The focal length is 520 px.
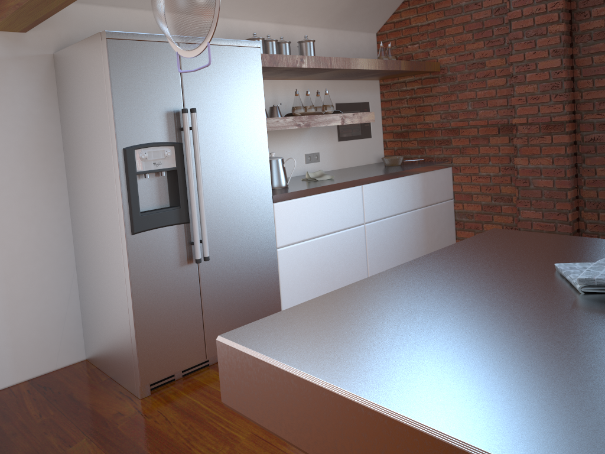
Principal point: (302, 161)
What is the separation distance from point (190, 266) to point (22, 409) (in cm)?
103

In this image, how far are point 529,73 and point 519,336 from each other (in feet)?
10.9

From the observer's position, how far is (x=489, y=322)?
90cm

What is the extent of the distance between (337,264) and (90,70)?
6.31 feet

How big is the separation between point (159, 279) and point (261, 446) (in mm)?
920

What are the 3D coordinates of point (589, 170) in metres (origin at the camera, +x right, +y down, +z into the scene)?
(2.01, 0.06, 3.63)

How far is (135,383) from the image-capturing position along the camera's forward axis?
255 centimetres

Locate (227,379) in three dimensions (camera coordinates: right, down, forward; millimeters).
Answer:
(-132, 385, 917)

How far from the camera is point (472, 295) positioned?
104 cm

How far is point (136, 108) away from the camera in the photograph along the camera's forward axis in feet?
8.18

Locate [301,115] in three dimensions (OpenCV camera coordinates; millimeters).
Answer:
(-10, -322, 3640)

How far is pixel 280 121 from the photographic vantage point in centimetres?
320

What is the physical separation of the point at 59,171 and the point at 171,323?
1.09 meters

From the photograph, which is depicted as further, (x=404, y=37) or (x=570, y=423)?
(x=404, y=37)

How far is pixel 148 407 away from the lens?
2454mm

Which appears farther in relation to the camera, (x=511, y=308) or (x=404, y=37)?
(x=404, y=37)

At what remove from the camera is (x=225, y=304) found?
2.84 metres

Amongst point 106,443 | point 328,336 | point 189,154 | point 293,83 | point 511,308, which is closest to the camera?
point 328,336

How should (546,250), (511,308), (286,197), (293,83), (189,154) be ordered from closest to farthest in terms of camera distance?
(511,308) → (546,250) → (189,154) → (286,197) → (293,83)

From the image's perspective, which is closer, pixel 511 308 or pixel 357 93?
pixel 511 308

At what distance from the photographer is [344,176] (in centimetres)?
386

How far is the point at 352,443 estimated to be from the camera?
0.70 metres

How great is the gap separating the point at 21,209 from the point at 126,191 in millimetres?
777
